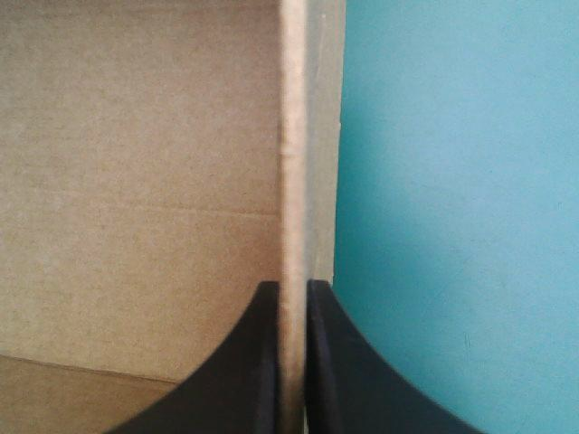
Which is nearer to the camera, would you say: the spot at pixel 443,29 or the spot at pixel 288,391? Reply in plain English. The spot at pixel 288,391 is closer.
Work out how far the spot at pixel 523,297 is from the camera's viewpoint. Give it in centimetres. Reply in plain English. The camera is 24.5cm from the spot at pixel 523,297.
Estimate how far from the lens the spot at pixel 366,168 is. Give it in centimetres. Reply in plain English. 26.8cm, roughly.
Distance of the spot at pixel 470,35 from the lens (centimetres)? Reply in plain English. Roughly 25.6cm.
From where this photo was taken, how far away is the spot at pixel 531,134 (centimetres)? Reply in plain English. The spot at pixel 531,134 sits about 24.7cm away.
